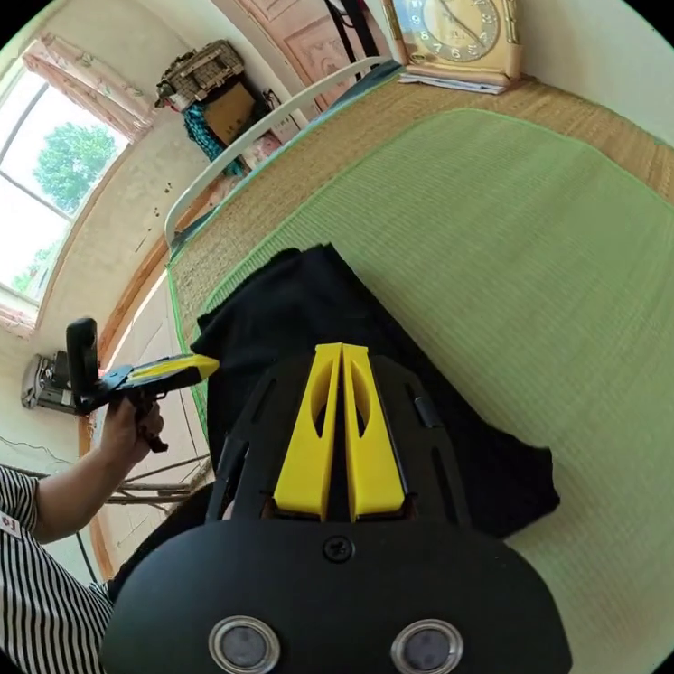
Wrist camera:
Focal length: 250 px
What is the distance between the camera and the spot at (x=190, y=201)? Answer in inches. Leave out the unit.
21.4
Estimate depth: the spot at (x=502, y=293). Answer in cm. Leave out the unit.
21.2
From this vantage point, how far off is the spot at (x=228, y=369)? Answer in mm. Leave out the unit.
276
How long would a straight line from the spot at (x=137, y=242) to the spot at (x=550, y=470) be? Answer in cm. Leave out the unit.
305.0
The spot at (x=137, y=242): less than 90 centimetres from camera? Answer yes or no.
no
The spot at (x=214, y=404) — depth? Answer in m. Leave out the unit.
0.274
